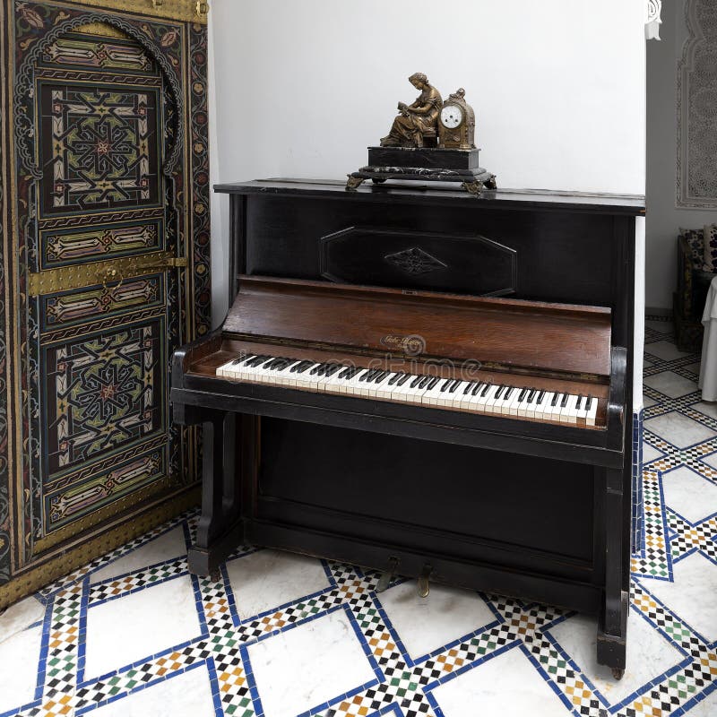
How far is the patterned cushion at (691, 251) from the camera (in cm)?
639.8
